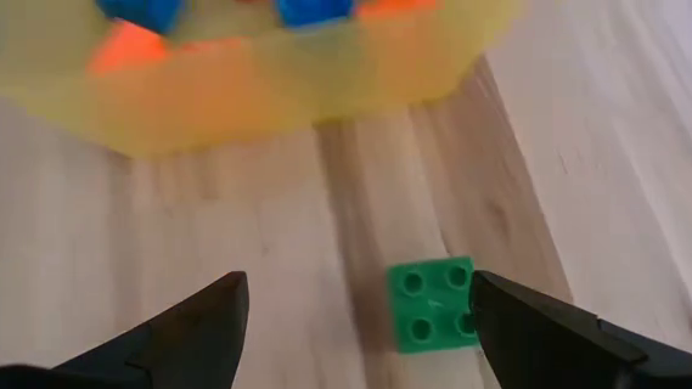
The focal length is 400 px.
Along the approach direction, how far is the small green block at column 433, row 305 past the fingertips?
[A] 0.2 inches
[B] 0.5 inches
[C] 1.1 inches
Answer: C
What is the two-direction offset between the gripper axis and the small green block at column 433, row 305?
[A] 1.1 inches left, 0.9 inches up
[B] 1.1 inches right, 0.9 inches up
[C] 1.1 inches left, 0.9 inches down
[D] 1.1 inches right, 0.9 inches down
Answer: D
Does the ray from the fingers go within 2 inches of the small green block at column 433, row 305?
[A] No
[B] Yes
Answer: B
